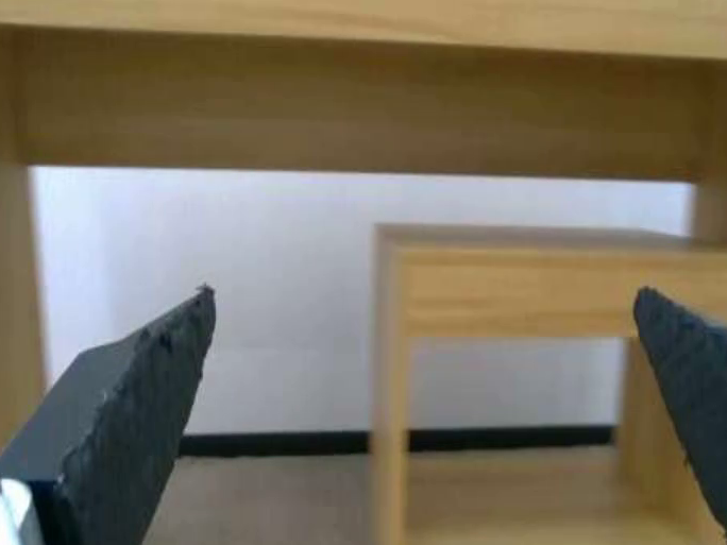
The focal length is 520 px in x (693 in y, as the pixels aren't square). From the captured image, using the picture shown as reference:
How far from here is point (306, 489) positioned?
1145 millimetres

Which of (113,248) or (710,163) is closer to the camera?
(710,163)

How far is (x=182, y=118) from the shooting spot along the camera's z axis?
896mm

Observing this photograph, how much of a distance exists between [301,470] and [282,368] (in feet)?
0.629

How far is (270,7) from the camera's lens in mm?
586

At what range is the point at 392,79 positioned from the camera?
87.8cm

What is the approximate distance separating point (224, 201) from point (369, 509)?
63.0cm

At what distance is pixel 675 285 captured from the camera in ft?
2.130

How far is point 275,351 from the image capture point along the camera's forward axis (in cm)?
126.0

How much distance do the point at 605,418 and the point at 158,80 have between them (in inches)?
45.71

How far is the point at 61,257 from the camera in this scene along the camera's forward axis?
1.234 m

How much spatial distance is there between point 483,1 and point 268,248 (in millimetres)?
771

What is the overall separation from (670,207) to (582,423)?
0.463 m

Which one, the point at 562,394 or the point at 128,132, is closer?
the point at 128,132

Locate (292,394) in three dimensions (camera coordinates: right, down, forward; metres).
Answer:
(-0.176, 0.229, 1.268)

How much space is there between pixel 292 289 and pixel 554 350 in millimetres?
661

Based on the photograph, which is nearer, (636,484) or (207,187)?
(636,484)

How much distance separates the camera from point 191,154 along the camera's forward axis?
0.921m

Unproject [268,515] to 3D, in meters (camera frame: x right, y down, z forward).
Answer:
(-0.200, 0.383, 1.057)

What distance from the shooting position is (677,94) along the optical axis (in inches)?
36.05

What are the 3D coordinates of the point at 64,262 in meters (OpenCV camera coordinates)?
(-0.707, -0.015, 1.235)
